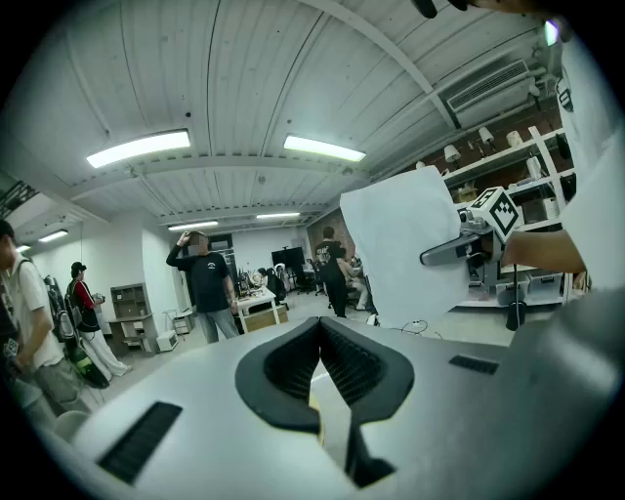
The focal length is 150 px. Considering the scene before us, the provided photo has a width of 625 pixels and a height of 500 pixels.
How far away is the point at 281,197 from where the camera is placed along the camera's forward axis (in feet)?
12.268

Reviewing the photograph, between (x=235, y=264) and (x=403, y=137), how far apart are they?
575.2 cm

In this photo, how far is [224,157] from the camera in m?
1.723

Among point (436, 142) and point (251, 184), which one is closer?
point (436, 142)

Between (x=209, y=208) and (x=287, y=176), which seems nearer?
(x=287, y=176)

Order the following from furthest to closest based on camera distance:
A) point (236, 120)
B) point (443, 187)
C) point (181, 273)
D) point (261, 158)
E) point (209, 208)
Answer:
point (181, 273), point (209, 208), point (261, 158), point (236, 120), point (443, 187)

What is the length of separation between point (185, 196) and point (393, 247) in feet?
11.922

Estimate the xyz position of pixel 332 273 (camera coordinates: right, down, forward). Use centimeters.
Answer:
(25.7, 38.1, 214.5)

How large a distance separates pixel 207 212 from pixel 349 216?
4170 millimetres

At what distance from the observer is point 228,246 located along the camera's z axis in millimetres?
4870

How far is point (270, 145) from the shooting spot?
1812 millimetres

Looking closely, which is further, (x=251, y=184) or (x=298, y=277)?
(x=298, y=277)

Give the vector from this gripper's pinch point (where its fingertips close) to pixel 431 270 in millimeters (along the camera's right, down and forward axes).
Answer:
(188, -16, 101)

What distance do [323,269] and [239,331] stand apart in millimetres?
1932

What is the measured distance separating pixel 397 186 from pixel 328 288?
2.192 metres

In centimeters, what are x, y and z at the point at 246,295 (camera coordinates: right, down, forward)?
(-124.5, 86.2, 248.0)

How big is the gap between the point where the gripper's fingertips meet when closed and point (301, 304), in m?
4.050

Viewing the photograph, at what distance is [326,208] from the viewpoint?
15.961 feet

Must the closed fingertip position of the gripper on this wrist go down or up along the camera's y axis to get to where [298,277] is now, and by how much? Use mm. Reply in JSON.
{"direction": "down", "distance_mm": 1036}

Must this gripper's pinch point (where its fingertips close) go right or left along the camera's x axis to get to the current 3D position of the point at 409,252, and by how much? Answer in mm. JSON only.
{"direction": "right", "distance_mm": 153}

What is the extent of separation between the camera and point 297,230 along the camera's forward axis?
19.545 ft

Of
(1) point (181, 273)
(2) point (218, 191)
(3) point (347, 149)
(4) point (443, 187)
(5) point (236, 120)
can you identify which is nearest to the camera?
(4) point (443, 187)

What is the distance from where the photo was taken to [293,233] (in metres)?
5.854

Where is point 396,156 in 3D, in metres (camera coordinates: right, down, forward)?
(1.685, -1.887, 2.534)

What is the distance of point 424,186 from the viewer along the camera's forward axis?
0.210 metres

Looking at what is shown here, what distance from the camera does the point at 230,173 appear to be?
2202mm

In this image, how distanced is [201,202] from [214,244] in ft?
7.673
